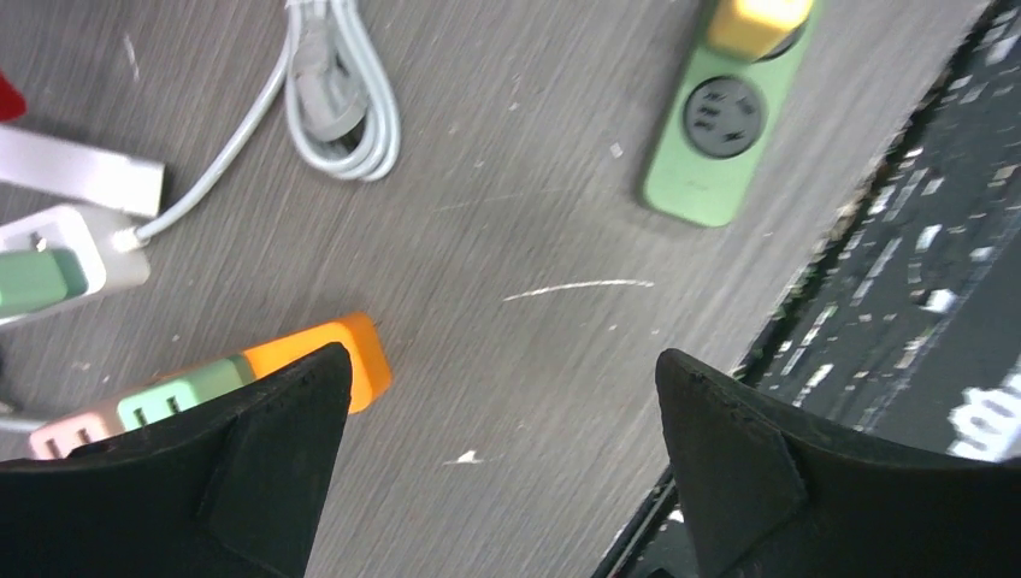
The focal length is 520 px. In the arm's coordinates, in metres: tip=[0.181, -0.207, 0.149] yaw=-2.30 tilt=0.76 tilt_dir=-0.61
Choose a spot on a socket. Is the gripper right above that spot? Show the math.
Socket: pixel (700, 174)
Spot straight below the gripper: (532, 296)
Error right in the image: about 0.079 m
Error up in the image: about 0.061 m
Image right, in the arm's axes = (cos(yaw), sin(yaw)) = (cos(-2.30), sin(-2.30)) = (-0.666, -0.746)
Image up, in the arm's axes = (-sin(yaw), cos(yaw)) = (0.746, -0.666)
Move = error right * image right + error up * image up = 0.079 * (-0.666, -0.746) + 0.061 * (0.746, -0.666) = (-0.007, -0.100) m
Target = tip + move = (0.181, -0.207) + (-0.007, -0.100) = (0.174, -0.307) m
Length of the move = sqrt((-0.007)^2 + (-0.100)^2) = 0.100 m
Lined up (within 0.02 m)? 0.100 >= 0.02, so no
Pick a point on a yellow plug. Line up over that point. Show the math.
Yellow plug: pixel (753, 24)
Spot straight below the gripper: (532, 296)
Error right in the image: about 0.085 m
Error up in the image: about 0.109 m
Image right, in the arm's axes = (cos(yaw), sin(yaw)) = (cos(-2.30), sin(-2.30)) = (-0.666, -0.746)
Image up, in the arm's axes = (-sin(yaw), cos(yaw)) = (0.746, -0.666)
Move = error right * image right + error up * image up = 0.085 * (-0.666, -0.746) + 0.109 * (0.746, -0.666) = (0.025, -0.136) m
Target = tip + move = (0.181, -0.207) + (0.025, -0.136) = (0.206, -0.343) m
Length of the move = sqrt(0.025^2 + (-0.136)^2) = 0.138 m
Lined up already (within 0.02 m)? 0.138 >= 0.02, so no
